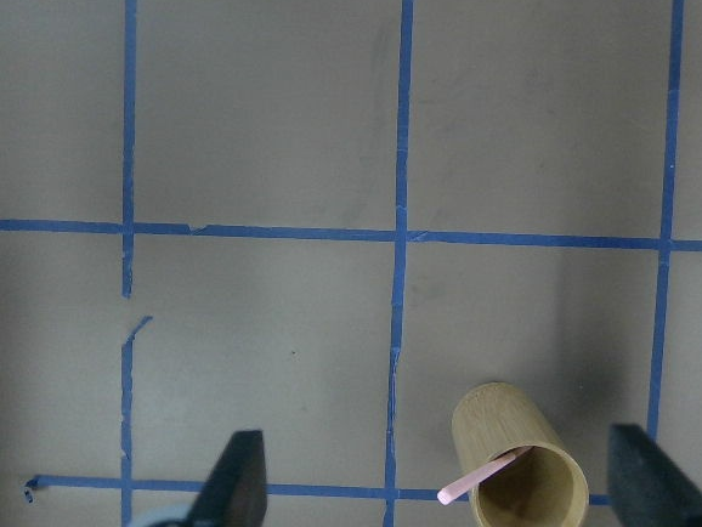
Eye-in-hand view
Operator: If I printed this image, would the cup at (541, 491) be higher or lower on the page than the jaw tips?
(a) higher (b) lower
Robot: (b) lower
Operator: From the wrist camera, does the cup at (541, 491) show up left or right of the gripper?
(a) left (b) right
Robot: (b) right
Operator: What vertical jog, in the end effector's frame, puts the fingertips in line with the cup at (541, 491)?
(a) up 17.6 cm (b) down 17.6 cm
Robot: (b) down 17.6 cm
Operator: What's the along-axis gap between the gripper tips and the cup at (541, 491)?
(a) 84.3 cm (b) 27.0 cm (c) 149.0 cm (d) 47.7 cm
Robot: (b) 27.0 cm
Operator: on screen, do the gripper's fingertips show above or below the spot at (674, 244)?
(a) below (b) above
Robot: (a) below
